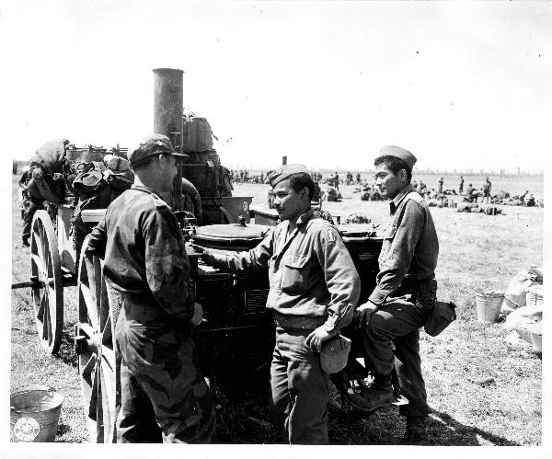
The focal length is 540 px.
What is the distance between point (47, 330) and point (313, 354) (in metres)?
3.81

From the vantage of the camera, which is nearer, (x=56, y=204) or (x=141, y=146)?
(x=141, y=146)

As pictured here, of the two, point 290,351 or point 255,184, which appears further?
point 255,184

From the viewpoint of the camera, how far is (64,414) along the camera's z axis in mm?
4352

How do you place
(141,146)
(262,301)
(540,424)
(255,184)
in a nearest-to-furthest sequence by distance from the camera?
1. (141,146)
2. (262,301)
3. (540,424)
4. (255,184)

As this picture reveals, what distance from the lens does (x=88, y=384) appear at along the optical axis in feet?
13.7

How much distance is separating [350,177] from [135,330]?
45886mm

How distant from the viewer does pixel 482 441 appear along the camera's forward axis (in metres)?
4.11

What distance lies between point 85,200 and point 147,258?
204 cm

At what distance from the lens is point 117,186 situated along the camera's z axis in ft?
14.7

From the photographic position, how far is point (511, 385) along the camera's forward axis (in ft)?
16.8

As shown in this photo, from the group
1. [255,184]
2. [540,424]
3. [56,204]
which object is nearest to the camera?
[540,424]

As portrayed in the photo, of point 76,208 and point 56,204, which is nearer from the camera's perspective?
point 76,208

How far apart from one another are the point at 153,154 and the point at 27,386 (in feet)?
7.54

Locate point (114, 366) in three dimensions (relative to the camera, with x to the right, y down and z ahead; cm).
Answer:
(-98, 83, 325)

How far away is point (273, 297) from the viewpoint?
3154mm

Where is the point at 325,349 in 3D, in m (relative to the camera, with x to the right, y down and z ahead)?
(0.27, 0.66, 2.95)

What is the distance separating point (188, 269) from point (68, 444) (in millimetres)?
1294

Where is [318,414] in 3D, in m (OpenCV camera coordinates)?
(0.24, 1.05, 3.04)

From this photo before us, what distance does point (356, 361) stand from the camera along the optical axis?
13.4 ft

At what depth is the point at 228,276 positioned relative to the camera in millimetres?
3375

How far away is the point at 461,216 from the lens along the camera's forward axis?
22188 mm

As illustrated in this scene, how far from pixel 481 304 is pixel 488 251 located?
258 inches
